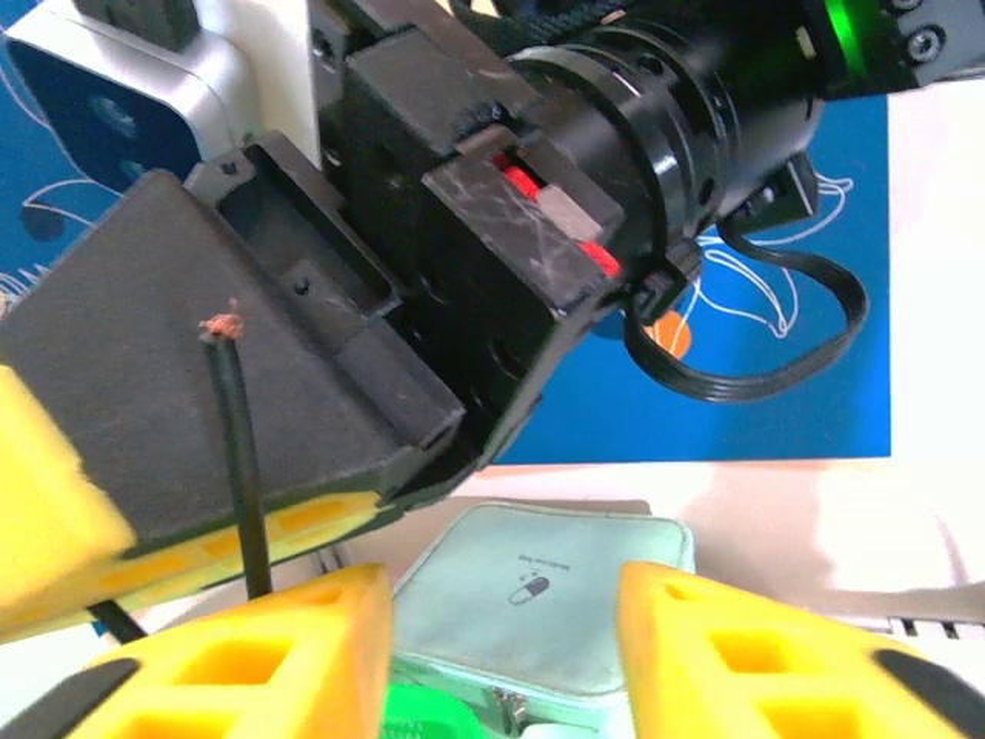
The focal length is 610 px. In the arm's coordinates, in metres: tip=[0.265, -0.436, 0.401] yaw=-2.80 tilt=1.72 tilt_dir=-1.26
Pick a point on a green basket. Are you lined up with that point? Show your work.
Green basket: at (419, 712)
Where the gripper would land if it went straight down: (503, 594)
Offset right in the image ≈ -0.128 m
Offset up in the image ≈ 0.260 m, after correcting for the viewing angle (in raw pixels, the point is below the landing spot)
Image right, in the arm's axes = (cos(yaw), sin(yaw)) = (cos(-2.80), sin(-2.80)) = (-0.942, -0.335)
Image up, in the arm's axes = (-sin(yaw), cos(yaw)) = (0.335, -0.942)
Move = offset right × image right + offset up × image up = -0.128 × (-0.942, -0.335) + 0.260 × (0.335, -0.942) = (0.208, -0.202) m
Goal = tip + move = (0.265, -0.436) + (0.208, -0.202) = (0.473, -0.638) m
Distance to move = √(0.208² + (-0.202)²) = 0.290 m
Lined up (within 0.02 m)? 0.290 ≥ 0.02, so no
